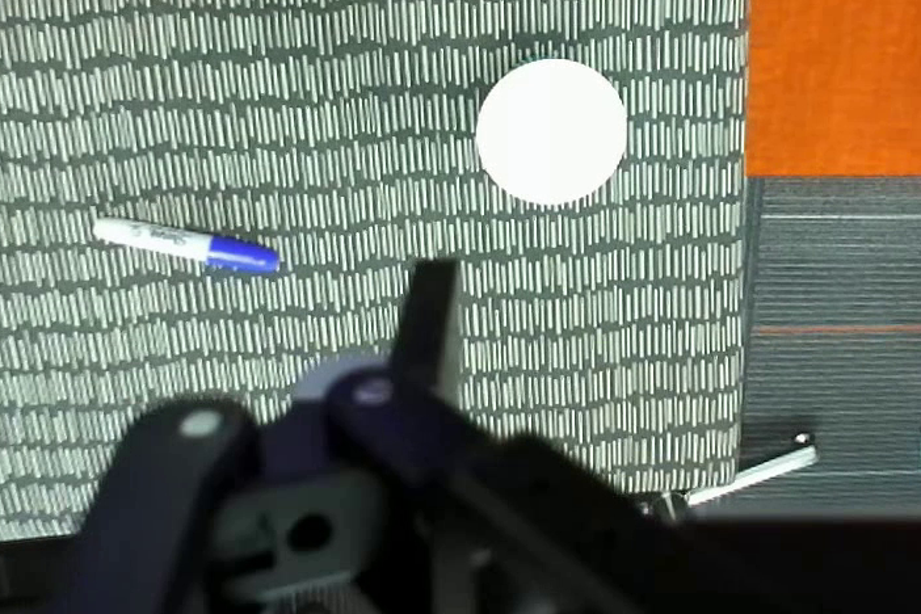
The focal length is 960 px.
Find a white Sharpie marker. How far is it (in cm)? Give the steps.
Location: (217, 251)
Edges: (93, 229), (278, 261)
Size in the image = √((278 − 93)² + (261 − 229)²) = 188 px
Actual size ≈ 13.7 cm
Distance from the camera = focal length × actual size ÷ size in the image = 960 × 13.7 ÷ 188 = 70.0 cm
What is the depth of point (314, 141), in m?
0.73
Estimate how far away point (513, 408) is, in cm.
82.4
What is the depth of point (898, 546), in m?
0.09
